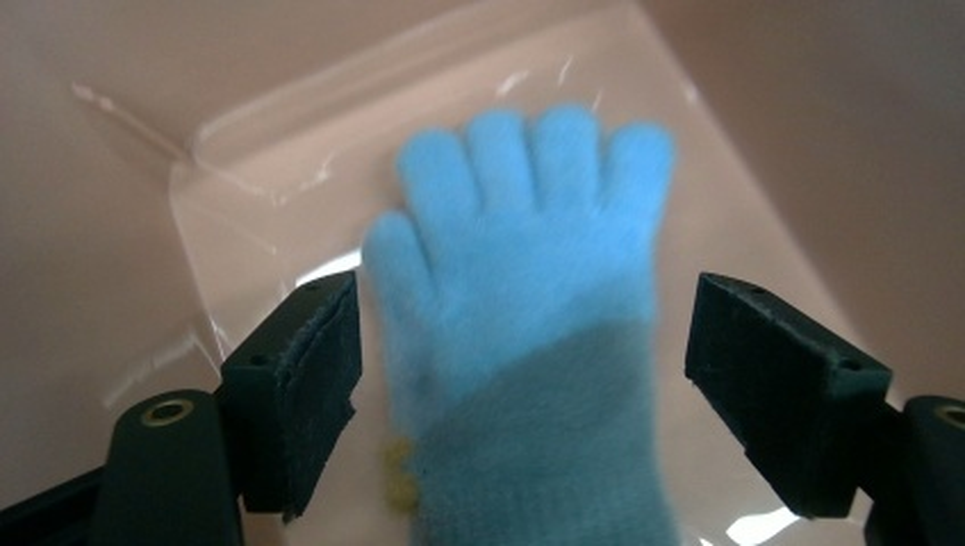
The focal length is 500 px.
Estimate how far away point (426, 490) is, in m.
0.114
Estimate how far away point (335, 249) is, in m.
0.162
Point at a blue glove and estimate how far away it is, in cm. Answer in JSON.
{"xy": [517, 317], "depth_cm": 12.7}
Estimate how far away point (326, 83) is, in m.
0.170
